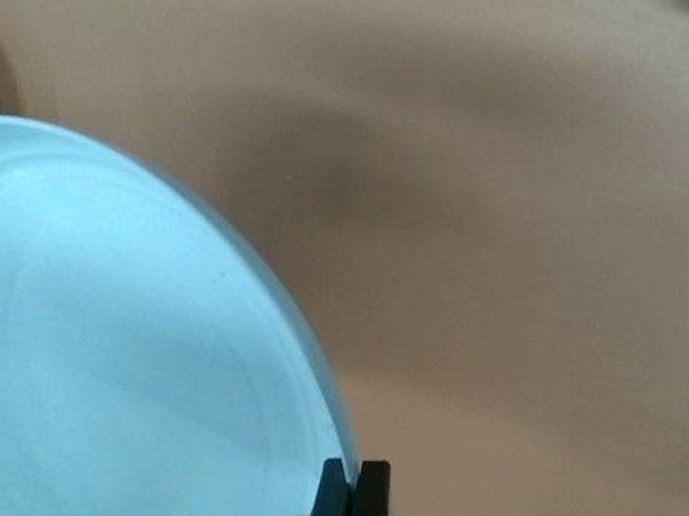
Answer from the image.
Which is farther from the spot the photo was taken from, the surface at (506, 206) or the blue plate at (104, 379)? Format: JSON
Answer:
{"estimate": "surface at (506, 206)"}
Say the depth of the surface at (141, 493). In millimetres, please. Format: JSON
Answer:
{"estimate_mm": 220}
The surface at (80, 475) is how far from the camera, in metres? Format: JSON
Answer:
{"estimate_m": 0.229}
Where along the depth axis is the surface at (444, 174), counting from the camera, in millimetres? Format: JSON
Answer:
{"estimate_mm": 412}
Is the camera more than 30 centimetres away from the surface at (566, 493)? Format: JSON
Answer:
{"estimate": true}
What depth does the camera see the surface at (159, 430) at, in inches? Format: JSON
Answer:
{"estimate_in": 8.2}
